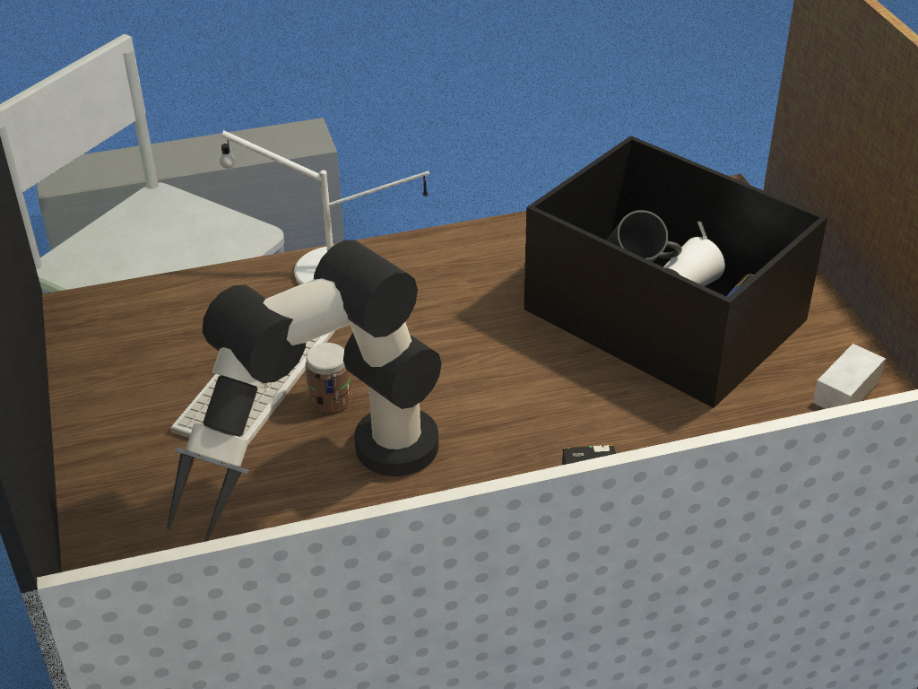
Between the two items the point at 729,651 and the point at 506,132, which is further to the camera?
the point at 506,132

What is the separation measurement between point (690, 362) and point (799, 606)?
0.430 meters

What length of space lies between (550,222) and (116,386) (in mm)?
778

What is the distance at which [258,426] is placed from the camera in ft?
7.034

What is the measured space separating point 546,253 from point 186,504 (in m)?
0.731

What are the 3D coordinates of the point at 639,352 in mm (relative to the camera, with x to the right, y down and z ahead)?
(303, 13, 2233)

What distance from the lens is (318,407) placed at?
2.173 metres

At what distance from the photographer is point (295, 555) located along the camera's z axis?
1743 mm

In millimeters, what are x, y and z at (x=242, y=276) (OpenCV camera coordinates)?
(-401, -125, 2467)

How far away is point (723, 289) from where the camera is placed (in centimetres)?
241.7

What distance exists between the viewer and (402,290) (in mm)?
1847

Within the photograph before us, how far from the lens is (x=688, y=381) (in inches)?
86.22

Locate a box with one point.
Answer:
(849, 378)

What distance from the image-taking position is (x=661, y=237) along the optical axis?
2252 mm

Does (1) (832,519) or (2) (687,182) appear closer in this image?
(1) (832,519)

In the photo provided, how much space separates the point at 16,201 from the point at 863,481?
1471 mm

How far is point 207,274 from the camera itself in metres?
2.472

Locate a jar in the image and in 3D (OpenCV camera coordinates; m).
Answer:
(327, 378), at (-0.210, 0.054, 2.128)

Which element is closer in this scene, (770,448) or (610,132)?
(770,448)
